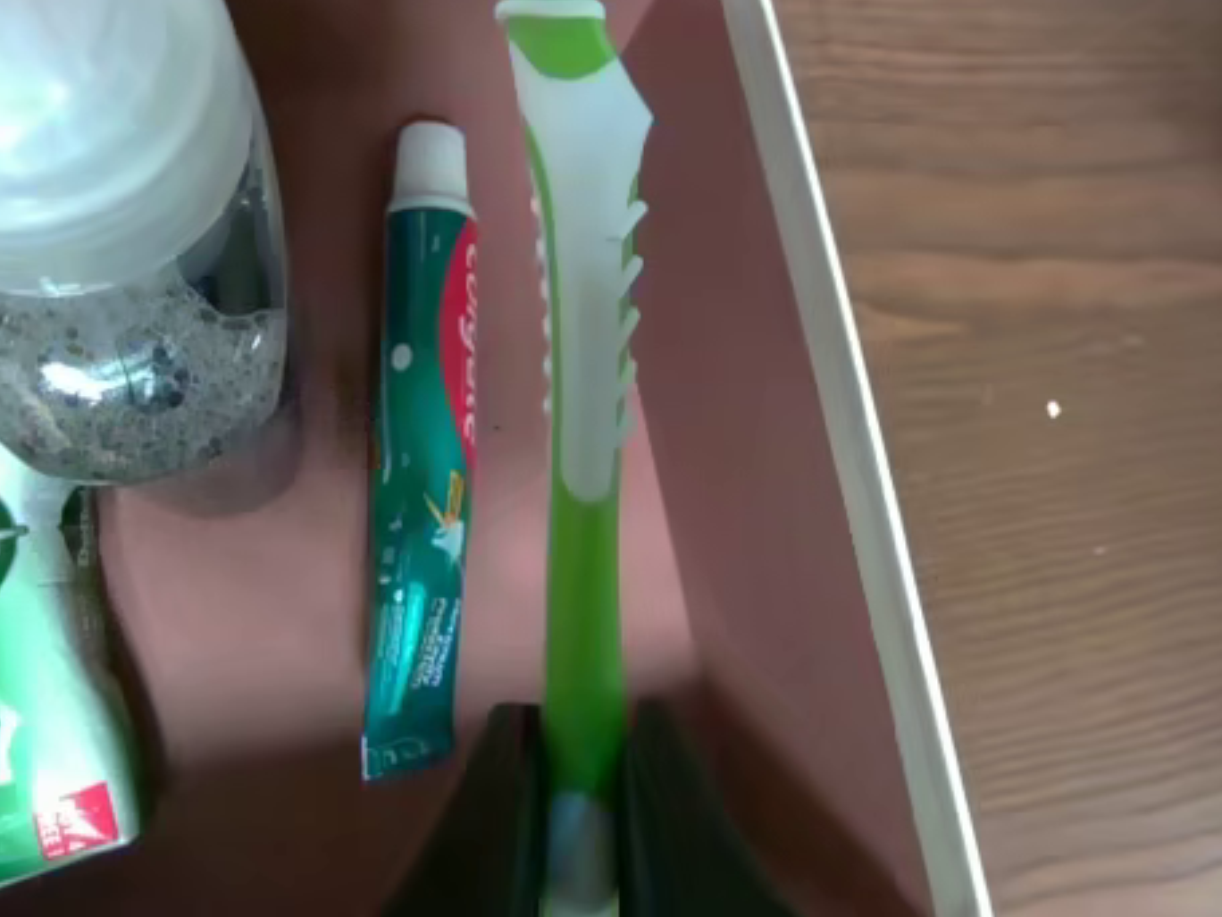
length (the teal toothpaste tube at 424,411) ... 149 millimetres.
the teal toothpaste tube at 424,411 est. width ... 21 millimetres.
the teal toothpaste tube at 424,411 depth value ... 190 millimetres.
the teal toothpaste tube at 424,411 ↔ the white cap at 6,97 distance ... 120 millimetres.
